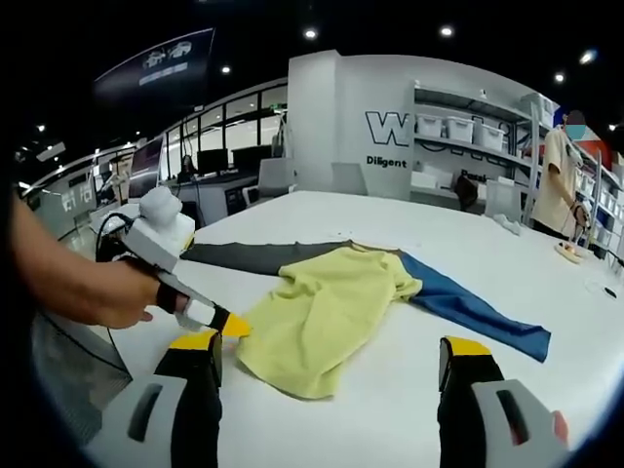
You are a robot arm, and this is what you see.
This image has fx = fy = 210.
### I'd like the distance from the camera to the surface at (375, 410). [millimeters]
Roughly 159mm.

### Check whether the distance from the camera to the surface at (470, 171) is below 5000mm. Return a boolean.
True

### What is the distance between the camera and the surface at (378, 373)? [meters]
I'd say 0.205m.

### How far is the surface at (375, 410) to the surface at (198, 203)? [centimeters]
Estimated: 266.1cm.

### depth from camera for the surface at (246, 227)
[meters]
That's 0.650m.

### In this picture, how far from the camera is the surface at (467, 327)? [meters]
I'd estimate 0.253m.

